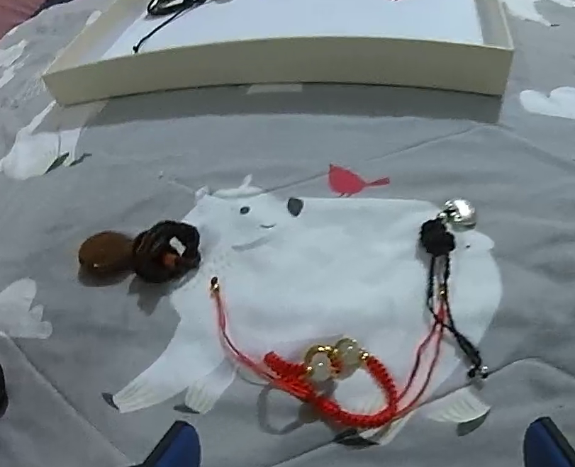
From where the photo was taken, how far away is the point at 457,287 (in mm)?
163

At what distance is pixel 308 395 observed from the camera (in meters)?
0.15

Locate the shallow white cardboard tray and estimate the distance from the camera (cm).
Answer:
(281,79), 26.0 cm

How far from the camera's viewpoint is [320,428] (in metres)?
0.14

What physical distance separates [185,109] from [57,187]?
0.309ft

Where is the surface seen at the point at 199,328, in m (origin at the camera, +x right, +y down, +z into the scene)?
(-0.036, 0.038, 0.173)

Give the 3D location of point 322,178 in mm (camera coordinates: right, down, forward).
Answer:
(16, -26, 209)

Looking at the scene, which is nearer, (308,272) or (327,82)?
(308,272)

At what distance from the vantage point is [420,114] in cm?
22.6

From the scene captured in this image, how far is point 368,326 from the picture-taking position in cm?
16.0

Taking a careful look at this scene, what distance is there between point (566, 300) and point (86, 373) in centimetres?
20.7

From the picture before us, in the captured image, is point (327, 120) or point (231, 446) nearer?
point (231, 446)

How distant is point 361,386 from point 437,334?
3.5 cm

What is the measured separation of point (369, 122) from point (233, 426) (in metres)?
0.17

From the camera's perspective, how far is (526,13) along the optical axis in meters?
0.29

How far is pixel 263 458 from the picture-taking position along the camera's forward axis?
0.14 meters

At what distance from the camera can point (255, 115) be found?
0.814 feet

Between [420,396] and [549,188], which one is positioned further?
[549,188]
